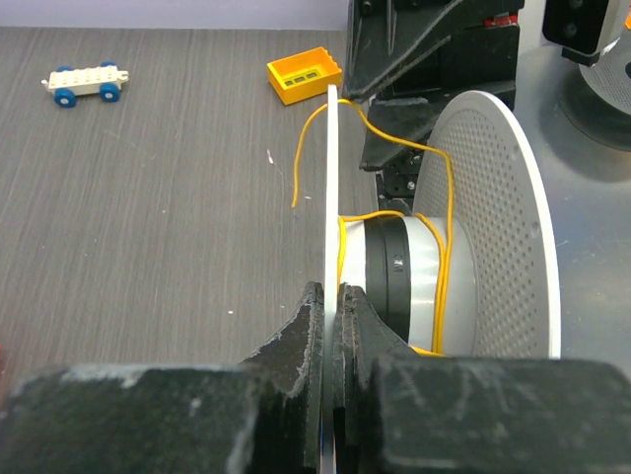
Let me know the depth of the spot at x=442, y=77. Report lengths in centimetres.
29.0 centimetres
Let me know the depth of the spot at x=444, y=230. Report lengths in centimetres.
18.2 centimetres
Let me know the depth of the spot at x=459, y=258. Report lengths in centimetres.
16.9 centimetres
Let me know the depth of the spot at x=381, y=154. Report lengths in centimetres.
27.1 centimetres
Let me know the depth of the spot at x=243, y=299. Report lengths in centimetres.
53.0 centimetres
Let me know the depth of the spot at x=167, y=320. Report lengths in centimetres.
52.0 centimetres
